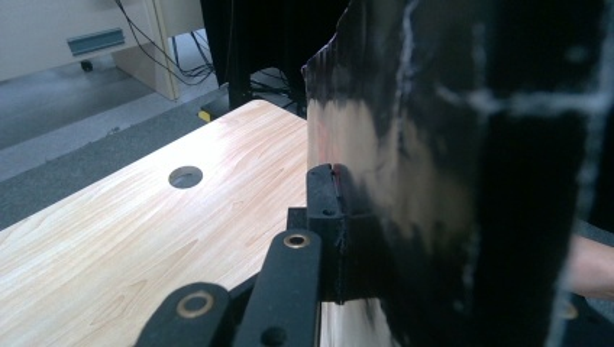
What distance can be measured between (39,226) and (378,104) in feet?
1.601

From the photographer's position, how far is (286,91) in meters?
1.733

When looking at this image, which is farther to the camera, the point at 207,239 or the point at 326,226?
the point at 207,239

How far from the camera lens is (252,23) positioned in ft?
4.670

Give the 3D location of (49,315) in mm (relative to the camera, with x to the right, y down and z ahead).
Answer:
(-264, 146, 320)

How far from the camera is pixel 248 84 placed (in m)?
1.576

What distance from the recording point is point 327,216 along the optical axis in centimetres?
8.7

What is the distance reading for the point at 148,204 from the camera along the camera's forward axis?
0.433m

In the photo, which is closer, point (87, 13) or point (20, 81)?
point (87, 13)

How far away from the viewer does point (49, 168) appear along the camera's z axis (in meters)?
1.255

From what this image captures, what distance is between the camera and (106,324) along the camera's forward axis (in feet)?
1.043

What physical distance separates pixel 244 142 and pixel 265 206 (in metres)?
0.152

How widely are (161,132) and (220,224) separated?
1.229 meters

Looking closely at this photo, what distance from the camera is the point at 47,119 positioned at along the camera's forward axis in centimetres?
147.6

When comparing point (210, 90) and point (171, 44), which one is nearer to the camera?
point (171, 44)

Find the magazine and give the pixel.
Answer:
(435, 180)

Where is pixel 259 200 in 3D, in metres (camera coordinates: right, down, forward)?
(-0.069, 0.039, 0.456)

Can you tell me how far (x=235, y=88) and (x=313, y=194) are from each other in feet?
5.095
